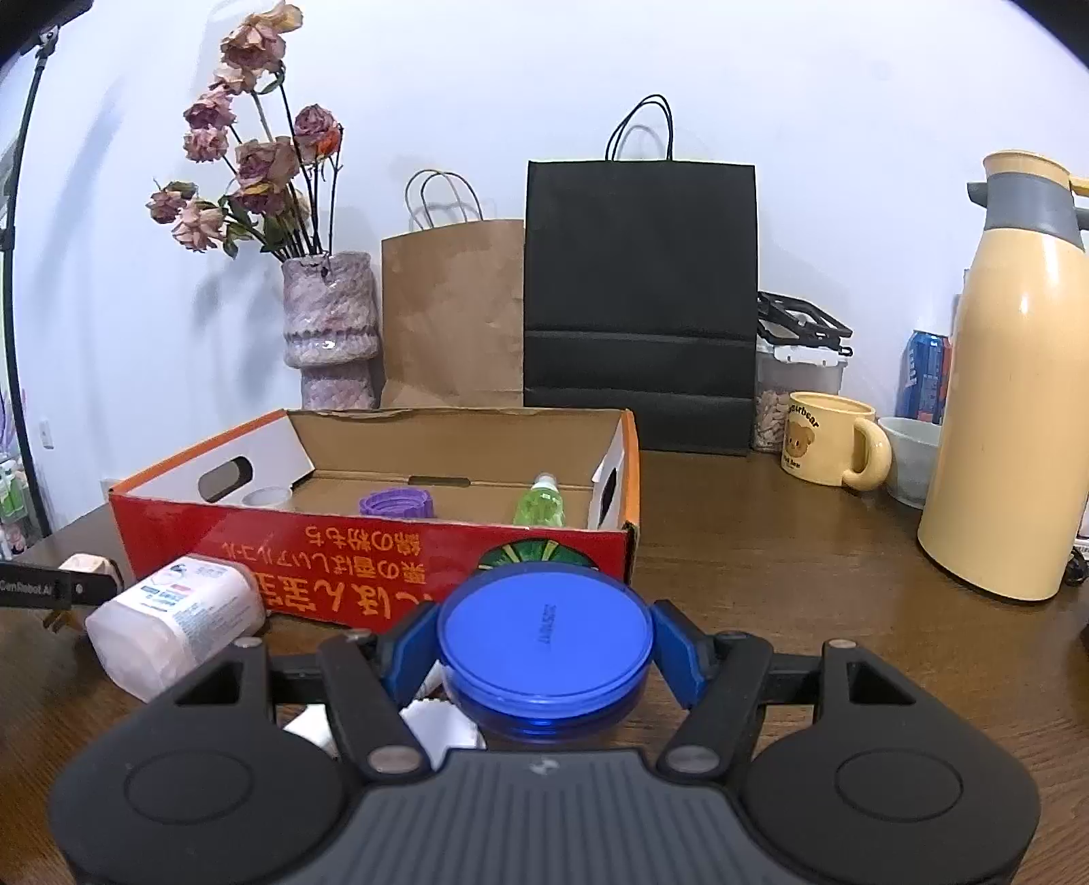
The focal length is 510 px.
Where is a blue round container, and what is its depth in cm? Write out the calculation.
Position in the image: (542, 647)
Edges: (440, 652), (651, 652)
Apparent span = 651 − 440 = 211 px
True span ≈ 5.2 cm
Distance = focal length × true span ÷ apparent span = 510 × 5.2 ÷ 211 = 12.6 cm
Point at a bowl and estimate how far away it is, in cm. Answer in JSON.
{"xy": [905, 483], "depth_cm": 39.0}
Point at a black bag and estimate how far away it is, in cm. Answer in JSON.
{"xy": [640, 253], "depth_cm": 49.3}
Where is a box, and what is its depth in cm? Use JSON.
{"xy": [331, 564], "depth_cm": 22.5}
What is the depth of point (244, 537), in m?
0.228
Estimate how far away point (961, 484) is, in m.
0.268
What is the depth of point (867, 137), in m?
0.455
